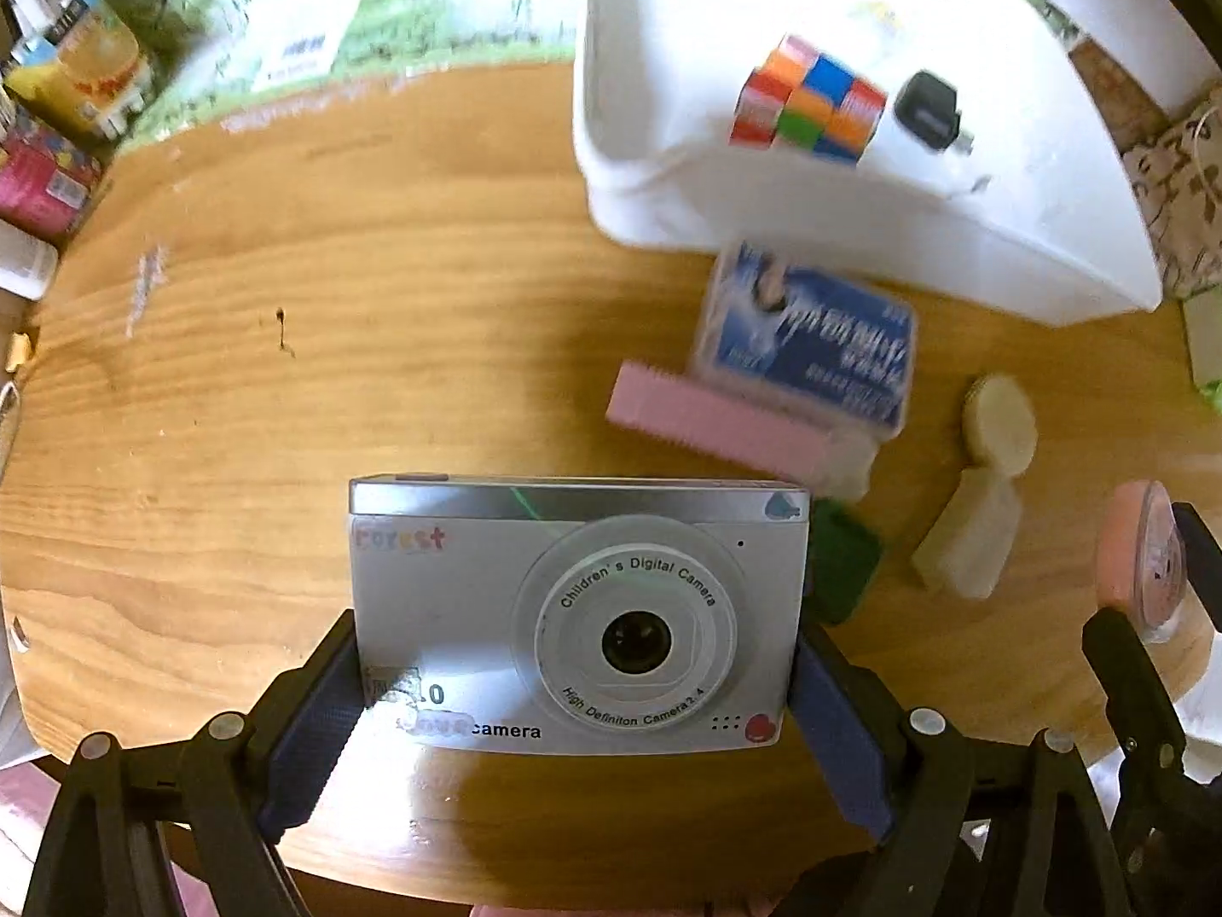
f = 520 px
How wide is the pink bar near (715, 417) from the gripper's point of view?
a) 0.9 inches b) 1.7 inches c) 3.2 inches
a) 0.9 inches
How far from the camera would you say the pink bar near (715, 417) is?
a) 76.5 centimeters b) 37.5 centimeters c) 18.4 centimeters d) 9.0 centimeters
c) 18.4 centimeters
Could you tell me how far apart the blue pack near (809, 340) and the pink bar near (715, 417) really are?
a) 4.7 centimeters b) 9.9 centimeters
a) 4.7 centimeters
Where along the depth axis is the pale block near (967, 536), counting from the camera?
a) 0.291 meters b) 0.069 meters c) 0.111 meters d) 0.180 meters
d) 0.180 meters
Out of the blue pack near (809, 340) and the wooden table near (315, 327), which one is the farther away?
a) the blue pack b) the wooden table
b) the wooden table
